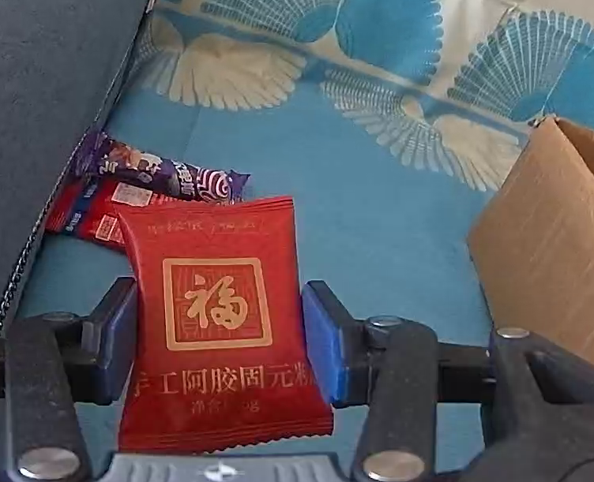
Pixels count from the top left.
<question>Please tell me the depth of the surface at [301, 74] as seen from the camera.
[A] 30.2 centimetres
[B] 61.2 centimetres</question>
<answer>B</answer>
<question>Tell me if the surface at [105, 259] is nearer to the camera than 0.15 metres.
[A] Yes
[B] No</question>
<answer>B</answer>
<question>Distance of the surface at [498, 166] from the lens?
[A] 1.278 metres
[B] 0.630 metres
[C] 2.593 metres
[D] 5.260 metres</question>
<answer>B</answer>
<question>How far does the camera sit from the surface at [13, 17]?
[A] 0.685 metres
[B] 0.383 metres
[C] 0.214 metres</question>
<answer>C</answer>
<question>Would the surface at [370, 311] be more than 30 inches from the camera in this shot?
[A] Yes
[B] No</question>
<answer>B</answer>
